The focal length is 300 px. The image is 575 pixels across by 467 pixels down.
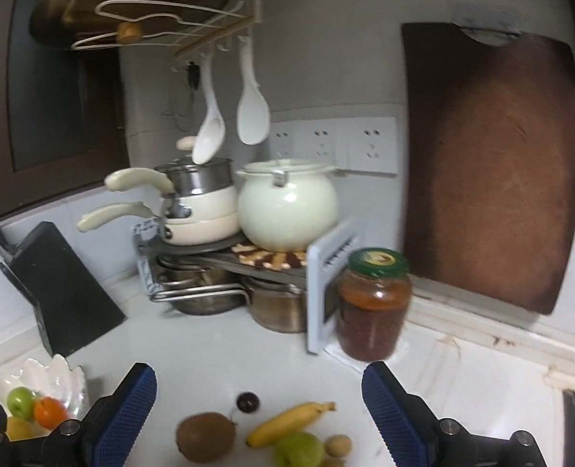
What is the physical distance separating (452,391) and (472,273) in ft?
0.556

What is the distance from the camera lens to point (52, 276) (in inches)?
14.33

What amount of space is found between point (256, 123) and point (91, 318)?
0.437 metres

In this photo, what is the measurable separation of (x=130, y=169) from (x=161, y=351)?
0.286 meters

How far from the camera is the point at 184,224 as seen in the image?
1.578 ft

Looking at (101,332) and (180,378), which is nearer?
(180,378)

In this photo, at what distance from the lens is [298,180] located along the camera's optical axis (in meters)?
0.407

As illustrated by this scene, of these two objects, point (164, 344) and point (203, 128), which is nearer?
point (164, 344)

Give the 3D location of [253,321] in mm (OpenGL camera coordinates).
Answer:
(-58, -153, -501)

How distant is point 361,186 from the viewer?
0.487 m

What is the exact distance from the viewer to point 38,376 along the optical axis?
0.910ft

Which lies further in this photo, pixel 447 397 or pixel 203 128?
pixel 203 128

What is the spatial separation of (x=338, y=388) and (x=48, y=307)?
0.465 metres

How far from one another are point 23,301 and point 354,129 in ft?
2.225

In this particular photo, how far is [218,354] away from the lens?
16.43 inches

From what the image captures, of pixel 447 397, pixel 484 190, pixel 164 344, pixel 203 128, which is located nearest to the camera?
pixel 447 397

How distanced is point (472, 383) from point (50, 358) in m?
0.697

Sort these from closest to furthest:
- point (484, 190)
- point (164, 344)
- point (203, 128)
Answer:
point (484, 190) → point (164, 344) → point (203, 128)

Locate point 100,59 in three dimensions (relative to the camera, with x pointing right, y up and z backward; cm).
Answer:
(-41.3, 43.6, -51.1)

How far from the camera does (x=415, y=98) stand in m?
0.367

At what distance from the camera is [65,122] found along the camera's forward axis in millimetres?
485

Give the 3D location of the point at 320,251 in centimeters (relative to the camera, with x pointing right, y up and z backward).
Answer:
(3.9, -2.1, -35.0)

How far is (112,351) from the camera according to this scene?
0.413 metres
